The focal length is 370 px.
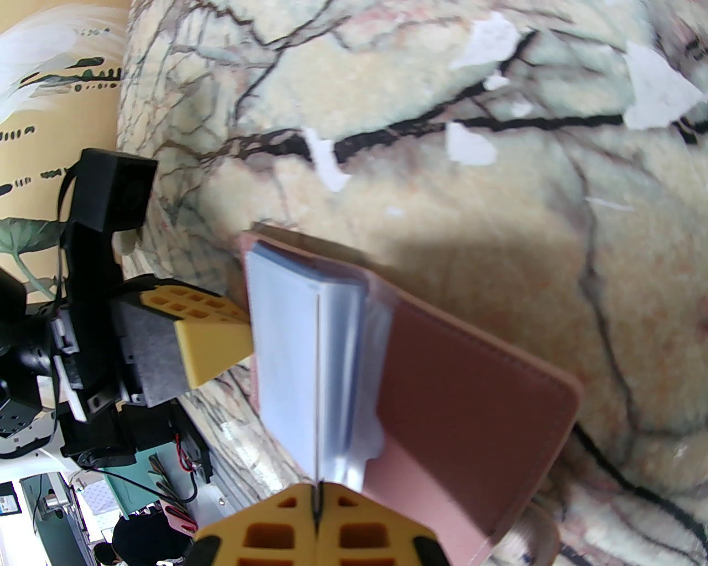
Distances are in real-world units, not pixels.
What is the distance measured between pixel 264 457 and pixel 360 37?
0.237 m

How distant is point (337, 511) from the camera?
2.70 inches

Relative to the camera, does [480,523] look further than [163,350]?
No

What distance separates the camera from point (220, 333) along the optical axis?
6.68 inches

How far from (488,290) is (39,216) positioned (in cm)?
65.5

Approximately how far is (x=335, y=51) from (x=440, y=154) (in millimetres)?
58

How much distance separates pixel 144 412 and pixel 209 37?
0.387m

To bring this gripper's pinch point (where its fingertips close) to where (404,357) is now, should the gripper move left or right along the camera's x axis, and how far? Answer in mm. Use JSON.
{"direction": "right", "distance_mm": 22}

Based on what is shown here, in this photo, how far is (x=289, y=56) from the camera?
0.131 meters

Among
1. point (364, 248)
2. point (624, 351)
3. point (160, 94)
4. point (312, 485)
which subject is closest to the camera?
point (624, 351)

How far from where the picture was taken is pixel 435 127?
0.091m

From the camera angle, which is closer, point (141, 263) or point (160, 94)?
point (160, 94)

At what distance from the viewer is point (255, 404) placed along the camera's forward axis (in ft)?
0.702

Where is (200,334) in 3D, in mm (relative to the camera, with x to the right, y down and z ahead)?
(-55, 22, 165)

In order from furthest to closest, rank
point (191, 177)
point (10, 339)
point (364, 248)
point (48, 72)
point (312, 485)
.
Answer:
point (48, 72)
point (191, 177)
point (10, 339)
point (364, 248)
point (312, 485)

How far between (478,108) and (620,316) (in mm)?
61

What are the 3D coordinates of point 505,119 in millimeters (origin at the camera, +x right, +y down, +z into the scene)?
(45, -41, 74)

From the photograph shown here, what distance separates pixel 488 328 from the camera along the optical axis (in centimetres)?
9.1

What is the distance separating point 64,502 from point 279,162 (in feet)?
2.996

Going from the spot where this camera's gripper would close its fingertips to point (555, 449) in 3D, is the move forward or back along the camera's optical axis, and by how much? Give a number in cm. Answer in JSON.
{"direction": "back", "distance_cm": 2.8}

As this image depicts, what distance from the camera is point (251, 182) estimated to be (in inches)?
6.74

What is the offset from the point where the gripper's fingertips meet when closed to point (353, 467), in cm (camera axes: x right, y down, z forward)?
(1.0, 2.0, 3.8)

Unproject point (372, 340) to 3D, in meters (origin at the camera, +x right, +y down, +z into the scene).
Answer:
(0.016, 0.017, 0.113)

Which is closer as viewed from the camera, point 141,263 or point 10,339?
point 10,339

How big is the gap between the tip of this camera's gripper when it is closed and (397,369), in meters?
0.035

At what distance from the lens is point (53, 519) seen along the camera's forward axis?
1.831 feet

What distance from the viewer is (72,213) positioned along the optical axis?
16.7cm
